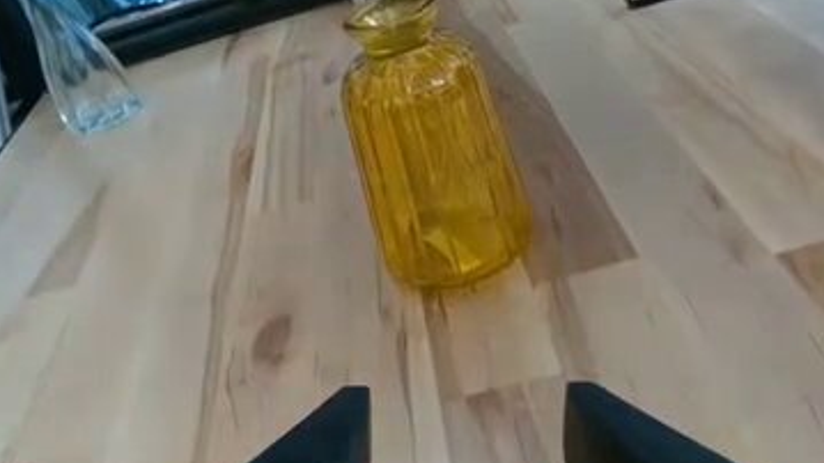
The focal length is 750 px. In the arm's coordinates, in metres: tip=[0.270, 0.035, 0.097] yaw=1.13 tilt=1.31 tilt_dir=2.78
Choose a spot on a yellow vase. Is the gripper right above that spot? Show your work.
Yellow vase: pixel (439, 173)
Spot straight below the gripper: below the picture
Error right in the picture ≈ -0.011 m
Error up in the picture ≈ 0.173 m
Picture right, in the arm's axes = (cos(yaw), sin(yaw)) = (cos(1.13), sin(1.13)) = (0.427, 0.904)
Picture up, in the arm's axes = (-sin(yaw), cos(yaw)) = (-0.904, 0.427)
Move = error right * picture right + error up * picture up = -0.011 * (0.427, 0.904) + 0.173 * (-0.904, 0.427) = (-0.161, 0.064) m
New position = tip + move = (0.270, 0.035) + (-0.161, 0.064) = (0.109, 0.099) m
Length of the move = sqrt((-0.161)^2 + 0.064^2) = 0.173 m
Lined up (within 0.02 m)? 0.173 >= 0.02, so no
